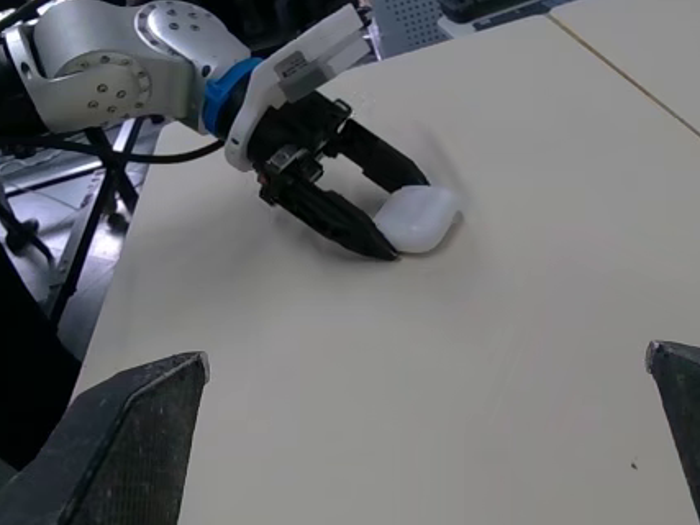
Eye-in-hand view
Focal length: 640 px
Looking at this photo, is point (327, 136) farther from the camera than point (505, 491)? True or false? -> True
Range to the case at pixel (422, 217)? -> Approximately 14.6 in
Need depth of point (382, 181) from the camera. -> Approximately 16.2 in
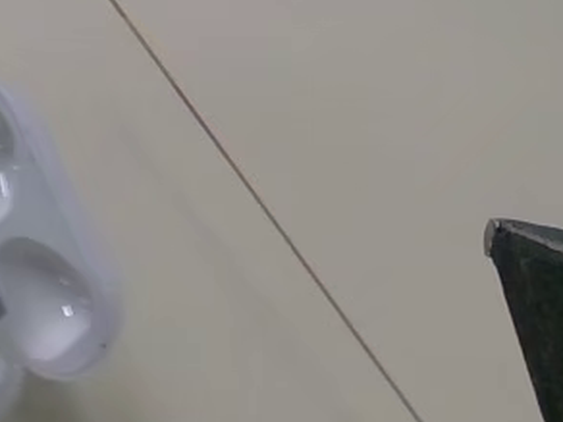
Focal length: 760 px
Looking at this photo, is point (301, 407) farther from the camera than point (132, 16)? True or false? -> False
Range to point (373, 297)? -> Approximately 12.8 in
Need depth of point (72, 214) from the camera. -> Approximately 4.3 in
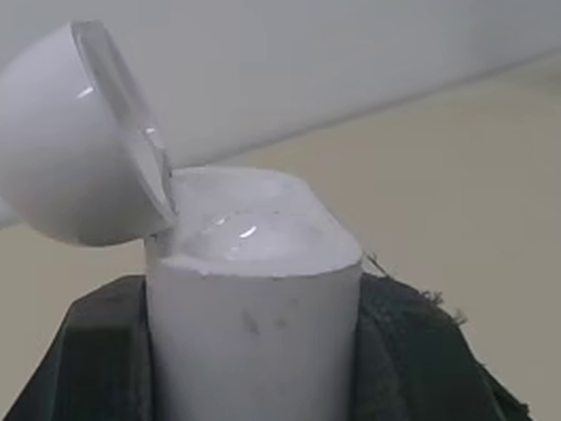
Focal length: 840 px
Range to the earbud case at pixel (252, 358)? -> Approximately 2.9 in
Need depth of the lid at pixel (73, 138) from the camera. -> Approximately 2.8 in
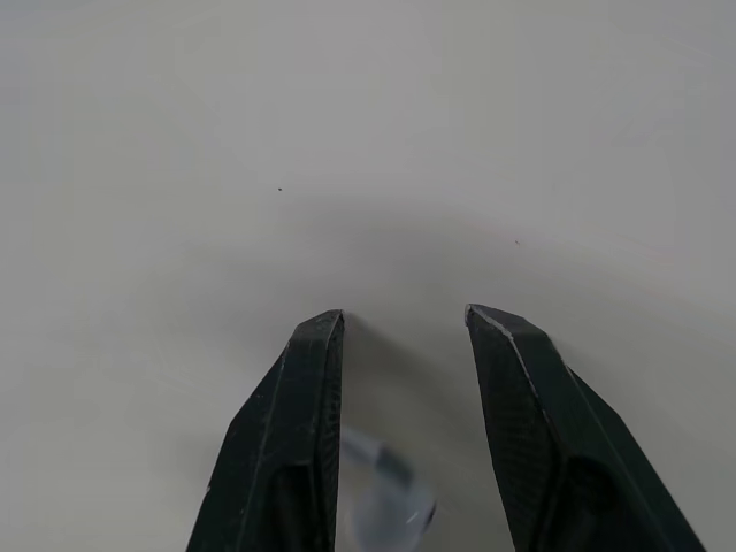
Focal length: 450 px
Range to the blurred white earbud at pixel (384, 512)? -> Approximately 3.5 in
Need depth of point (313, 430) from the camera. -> Approximately 2.5 in
